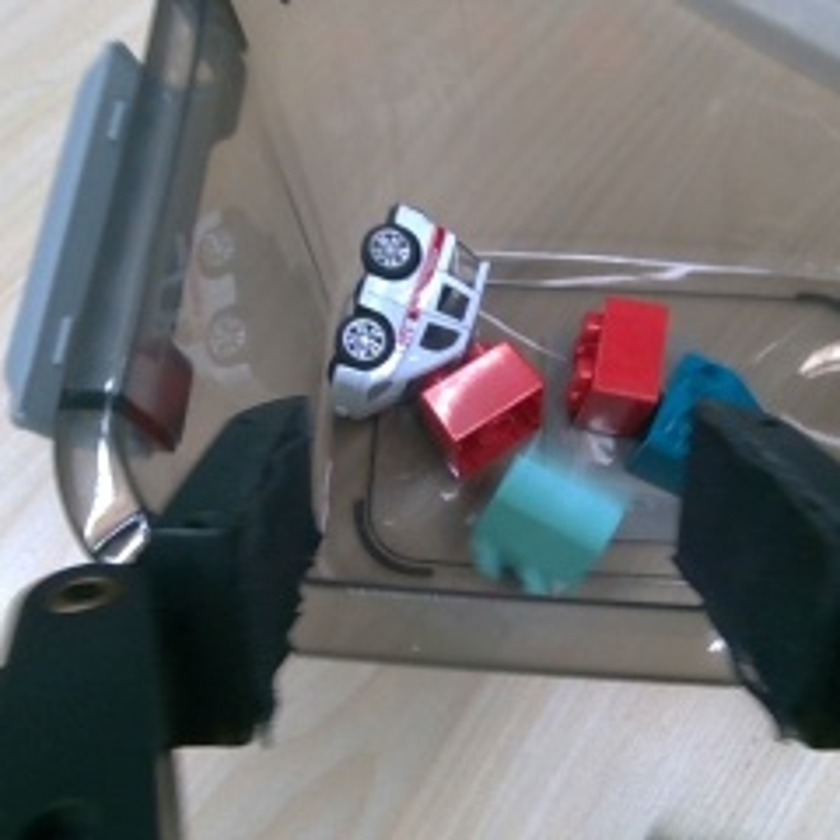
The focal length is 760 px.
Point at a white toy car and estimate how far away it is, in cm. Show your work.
Pixel: (404, 330)
Edges: (380, 412), (436, 228)
Apparent size = sqrt((436 - 380)^2 + (412 - 228)^2) = 192 px
Real size: about 5.7 cm
Distance = focal length * real size / apparent size = 760 * 5.7 / 192 = 22.6 cm
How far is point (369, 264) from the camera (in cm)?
21.9
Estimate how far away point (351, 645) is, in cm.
10.6
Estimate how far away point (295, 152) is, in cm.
20.8
